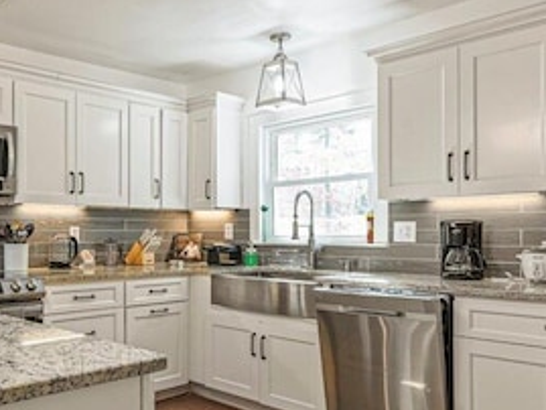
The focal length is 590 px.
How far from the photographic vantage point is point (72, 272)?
350 cm

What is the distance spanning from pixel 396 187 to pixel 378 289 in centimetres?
71

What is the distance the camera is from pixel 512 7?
11.3 ft

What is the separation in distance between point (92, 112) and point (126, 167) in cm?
47

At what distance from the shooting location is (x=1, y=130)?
3297mm

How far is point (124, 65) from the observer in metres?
4.65

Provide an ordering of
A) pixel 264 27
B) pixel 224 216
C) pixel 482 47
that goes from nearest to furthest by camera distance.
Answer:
pixel 482 47 < pixel 264 27 < pixel 224 216

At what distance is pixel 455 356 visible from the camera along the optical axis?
2.99m

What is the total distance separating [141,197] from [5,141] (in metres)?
1.22

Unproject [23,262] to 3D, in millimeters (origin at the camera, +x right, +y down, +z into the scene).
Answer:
(-1592, 361, 3494)

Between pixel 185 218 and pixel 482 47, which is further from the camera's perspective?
pixel 185 218

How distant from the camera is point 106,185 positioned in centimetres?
403

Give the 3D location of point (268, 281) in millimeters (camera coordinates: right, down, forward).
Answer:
(-45, 468, 3642)

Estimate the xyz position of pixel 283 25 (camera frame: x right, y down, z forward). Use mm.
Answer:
(20, -1137, 4018)

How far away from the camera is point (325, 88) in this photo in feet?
14.2

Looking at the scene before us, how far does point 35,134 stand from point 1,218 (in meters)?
0.62

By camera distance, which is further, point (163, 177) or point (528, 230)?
point (163, 177)

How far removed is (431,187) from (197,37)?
5.96 feet

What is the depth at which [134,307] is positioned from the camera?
12.1 ft

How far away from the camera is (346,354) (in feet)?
10.8

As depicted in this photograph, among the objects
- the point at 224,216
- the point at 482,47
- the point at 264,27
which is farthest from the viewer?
the point at 224,216

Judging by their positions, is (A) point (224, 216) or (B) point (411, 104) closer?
(B) point (411, 104)

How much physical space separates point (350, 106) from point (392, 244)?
972mm
